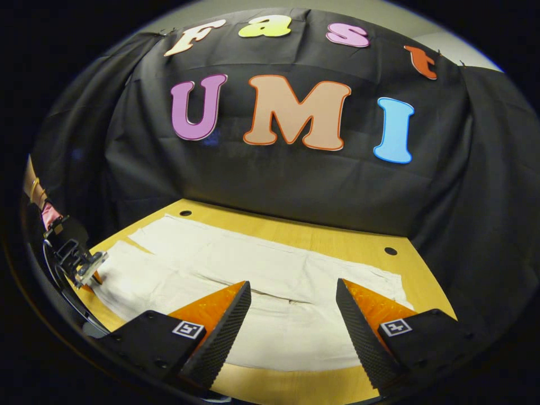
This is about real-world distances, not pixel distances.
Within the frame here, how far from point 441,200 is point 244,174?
83.0cm

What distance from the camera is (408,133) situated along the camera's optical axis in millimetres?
463

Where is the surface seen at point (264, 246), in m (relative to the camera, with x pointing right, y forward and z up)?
(-0.019, 0.543, -0.152)

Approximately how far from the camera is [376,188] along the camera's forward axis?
0.565m

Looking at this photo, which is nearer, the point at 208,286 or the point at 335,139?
the point at 208,286

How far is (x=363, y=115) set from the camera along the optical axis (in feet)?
1.572

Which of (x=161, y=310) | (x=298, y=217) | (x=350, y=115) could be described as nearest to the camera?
(x=161, y=310)

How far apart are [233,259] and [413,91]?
92.7cm

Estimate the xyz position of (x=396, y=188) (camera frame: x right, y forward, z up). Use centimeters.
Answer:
(46.3, 54.7, 6.2)

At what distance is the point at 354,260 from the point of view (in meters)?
0.480

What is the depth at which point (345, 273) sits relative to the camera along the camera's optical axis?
41.8 cm

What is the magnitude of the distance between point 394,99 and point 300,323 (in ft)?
2.656

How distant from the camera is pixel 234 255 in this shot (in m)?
0.489

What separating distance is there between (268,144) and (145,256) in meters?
0.567

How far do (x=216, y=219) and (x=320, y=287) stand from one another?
18.90 inches

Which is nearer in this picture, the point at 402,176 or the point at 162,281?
the point at 162,281

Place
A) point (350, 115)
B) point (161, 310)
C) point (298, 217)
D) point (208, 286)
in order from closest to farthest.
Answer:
point (161, 310)
point (208, 286)
point (350, 115)
point (298, 217)

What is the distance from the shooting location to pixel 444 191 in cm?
48.8

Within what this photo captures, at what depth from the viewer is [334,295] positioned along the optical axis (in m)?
0.343

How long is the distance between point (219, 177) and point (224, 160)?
0.270 feet

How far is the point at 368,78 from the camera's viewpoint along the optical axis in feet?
1.379

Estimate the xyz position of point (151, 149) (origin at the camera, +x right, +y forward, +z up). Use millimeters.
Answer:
(-536, 646, 263)

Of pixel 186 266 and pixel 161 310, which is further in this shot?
pixel 186 266
